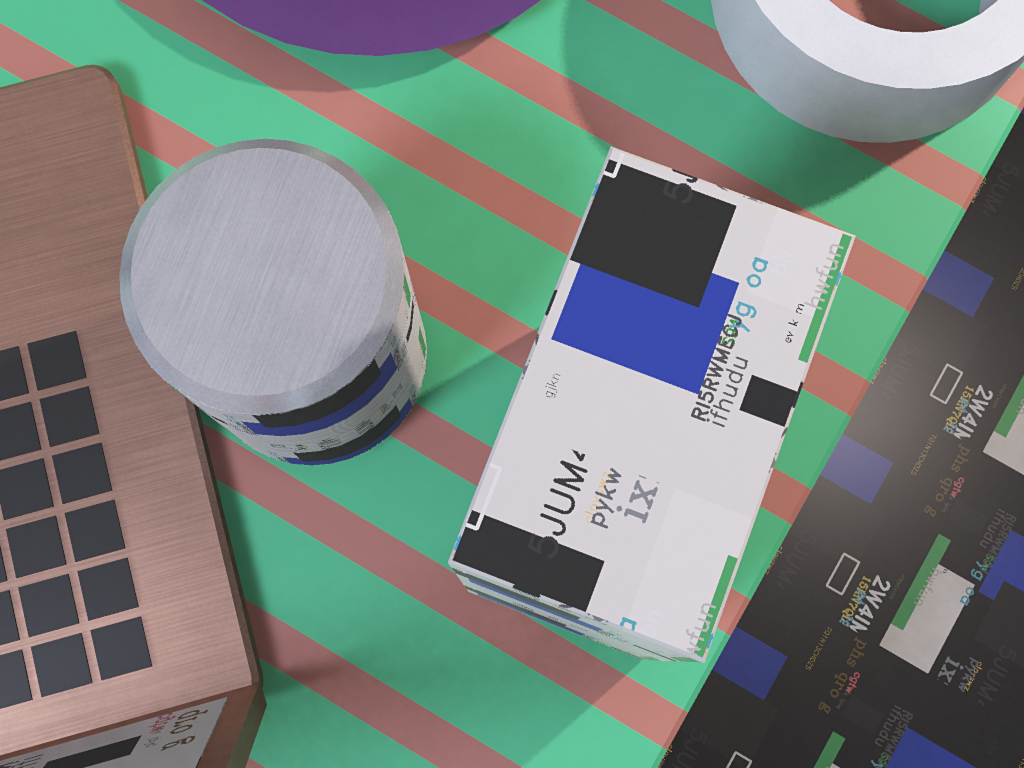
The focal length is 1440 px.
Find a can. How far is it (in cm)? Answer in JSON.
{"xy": [277, 300], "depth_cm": 37.0}
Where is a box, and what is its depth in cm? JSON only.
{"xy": [651, 411], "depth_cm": 32.2}
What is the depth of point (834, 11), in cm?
45.1
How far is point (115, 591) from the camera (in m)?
0.45
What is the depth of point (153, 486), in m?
0.46
